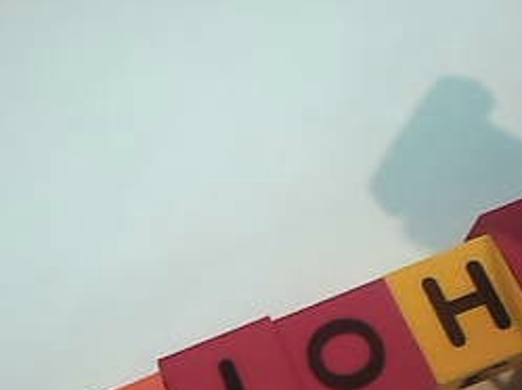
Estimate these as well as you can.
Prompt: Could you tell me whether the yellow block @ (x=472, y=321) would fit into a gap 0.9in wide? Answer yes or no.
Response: no

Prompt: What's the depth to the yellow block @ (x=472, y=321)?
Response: ~0.386m

